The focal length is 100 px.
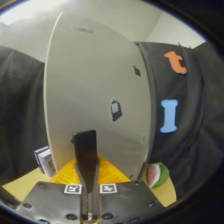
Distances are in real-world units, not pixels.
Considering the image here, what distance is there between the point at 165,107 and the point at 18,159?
1.384 m

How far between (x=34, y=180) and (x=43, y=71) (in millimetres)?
1263

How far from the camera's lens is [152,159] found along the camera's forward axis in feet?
2.838

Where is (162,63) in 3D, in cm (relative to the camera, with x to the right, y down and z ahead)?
(48.7, -49.1, 73.6)

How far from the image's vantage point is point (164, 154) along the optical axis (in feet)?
2.721

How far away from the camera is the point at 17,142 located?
547 mm

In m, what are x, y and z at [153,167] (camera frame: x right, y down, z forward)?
(0.358, 0.478, 0.641)

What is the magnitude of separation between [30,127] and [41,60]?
2.982 ft

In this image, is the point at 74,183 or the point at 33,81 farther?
the point at 33,81

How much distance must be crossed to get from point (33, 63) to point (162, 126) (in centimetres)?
144.1

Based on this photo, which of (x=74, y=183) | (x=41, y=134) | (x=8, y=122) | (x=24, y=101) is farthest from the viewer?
(x=41, y=134)

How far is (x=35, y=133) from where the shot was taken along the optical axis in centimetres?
76.8

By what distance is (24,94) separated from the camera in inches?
25.85

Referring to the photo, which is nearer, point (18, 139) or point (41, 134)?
point (18, 139)

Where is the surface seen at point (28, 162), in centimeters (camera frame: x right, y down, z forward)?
(-76.2, 56.0, 60.0)

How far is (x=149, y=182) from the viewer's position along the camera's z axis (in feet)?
1.722

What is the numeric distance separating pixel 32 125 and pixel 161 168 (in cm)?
119.9

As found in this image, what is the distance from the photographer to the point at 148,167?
730 mm

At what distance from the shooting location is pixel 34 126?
77.3cm

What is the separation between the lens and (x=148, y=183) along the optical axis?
1.727ft

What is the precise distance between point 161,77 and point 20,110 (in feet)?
4.152

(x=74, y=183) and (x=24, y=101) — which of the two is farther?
(x=24, y=101)

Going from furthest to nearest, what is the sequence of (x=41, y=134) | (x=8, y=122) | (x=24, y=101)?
(x=41, y=134) → (x=24, y=101) → (x=8, y=122)
